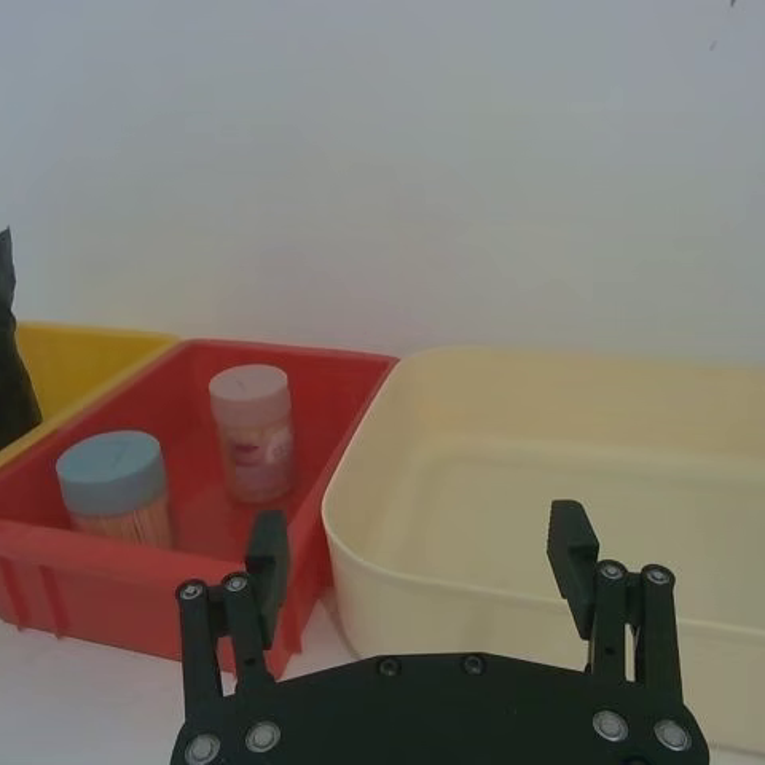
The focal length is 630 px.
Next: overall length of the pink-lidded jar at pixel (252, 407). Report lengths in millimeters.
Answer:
87
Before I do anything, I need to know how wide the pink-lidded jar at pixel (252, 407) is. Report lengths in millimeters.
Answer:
45
